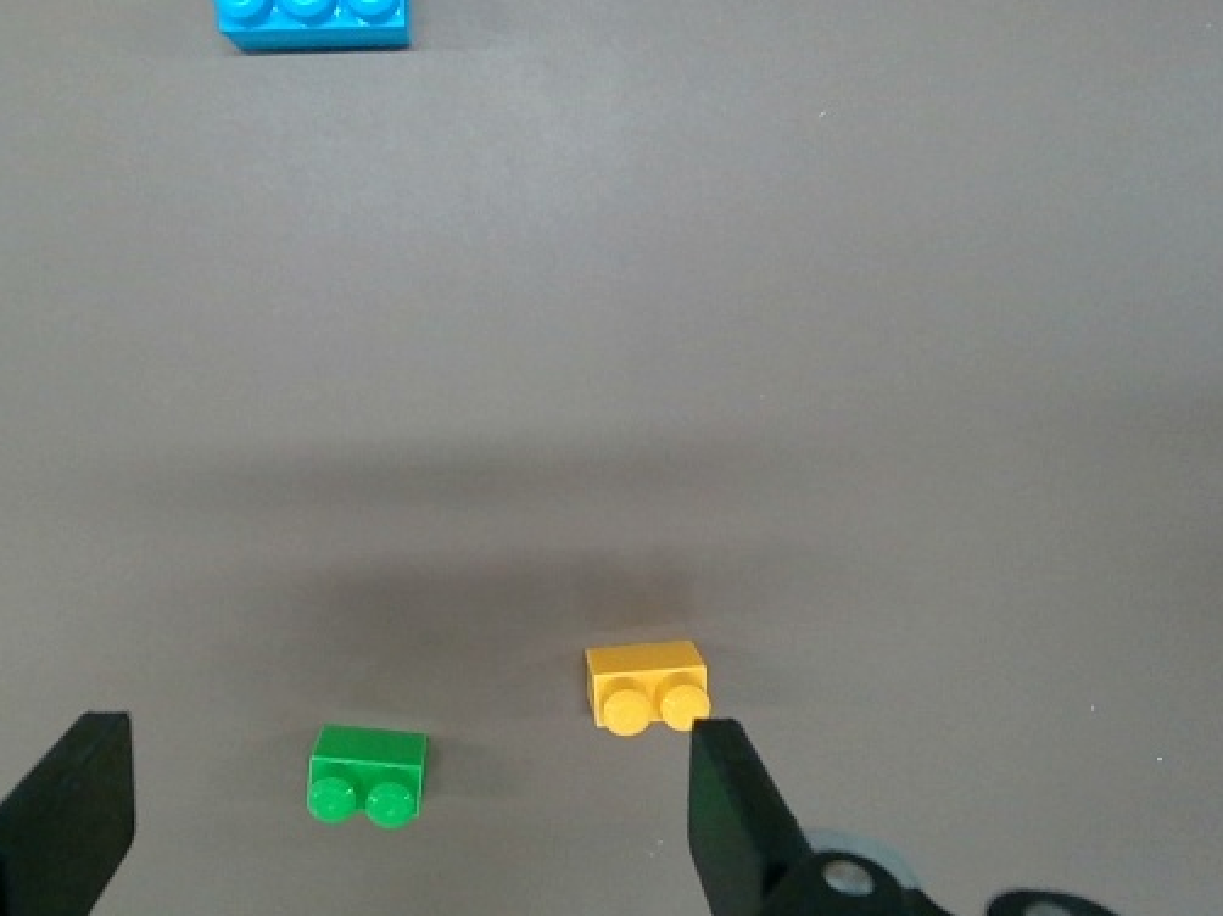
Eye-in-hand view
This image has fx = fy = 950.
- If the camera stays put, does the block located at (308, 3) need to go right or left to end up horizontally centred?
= right
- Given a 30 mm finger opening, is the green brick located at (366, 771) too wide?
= yep
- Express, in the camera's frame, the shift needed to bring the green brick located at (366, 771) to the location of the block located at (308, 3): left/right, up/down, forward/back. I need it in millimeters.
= left by 23, up by 400, back by 53
